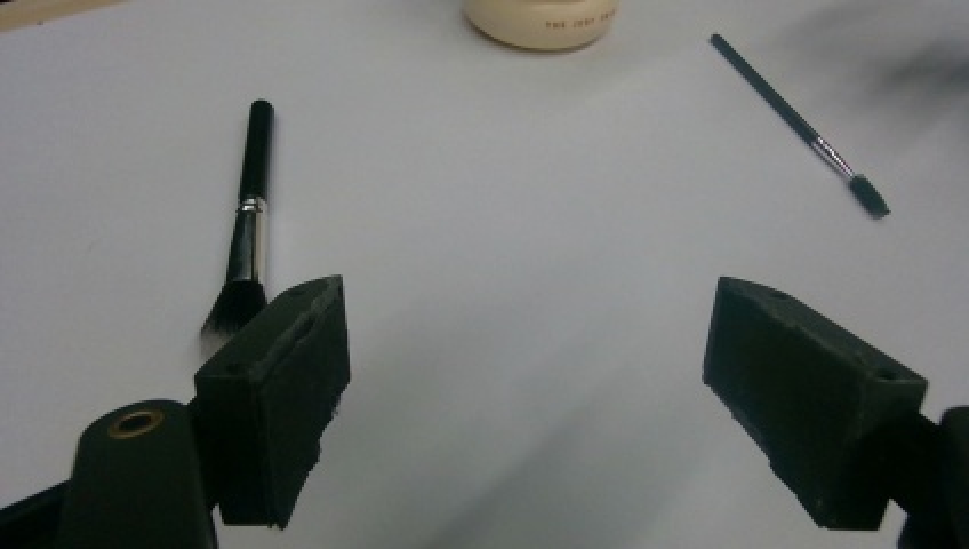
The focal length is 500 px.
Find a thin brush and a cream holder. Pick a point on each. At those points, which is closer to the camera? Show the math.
Thin brush: at (862, 188), depth ≈ 24.6 cm
Cream holder: at (533, 24), depth ≈ 29.2 cm
Depths: 24.6 < 29.2
Closer: thin brush
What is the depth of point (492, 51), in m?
0.310
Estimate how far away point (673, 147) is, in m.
0.264
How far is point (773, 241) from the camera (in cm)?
22.9
